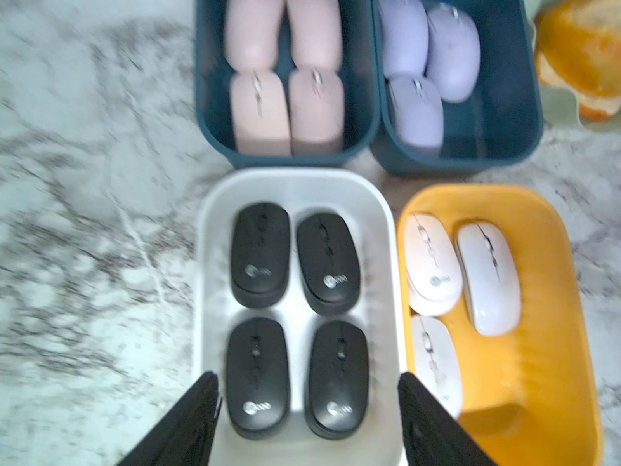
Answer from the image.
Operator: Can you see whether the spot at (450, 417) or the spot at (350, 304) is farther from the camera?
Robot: Comparing how far the spot at (450, 417) and the spot at (350, 304) are from the camera, the farther is the spot at (350, 304).
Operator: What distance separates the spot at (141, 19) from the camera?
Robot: The range from the camera to the spot at (141, 19) is 0.277m.
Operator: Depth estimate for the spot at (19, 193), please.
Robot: The spot at (19, 193) is at a depth of 0.236m.
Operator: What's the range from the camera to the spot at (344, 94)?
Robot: From the lens, the spot at (344, 94) is about 0.275m away.
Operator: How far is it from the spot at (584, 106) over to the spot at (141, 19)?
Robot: The spot at (584, 106) and the spot at (141, 19) sit about 0.509m from each other.
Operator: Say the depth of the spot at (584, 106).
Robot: Seen from the camera, the spot at (584, 106) lies at a depth of 0.317m.
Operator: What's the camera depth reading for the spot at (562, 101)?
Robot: The estimated depth of the spot at (562, 101) from the camera is 0.324m.
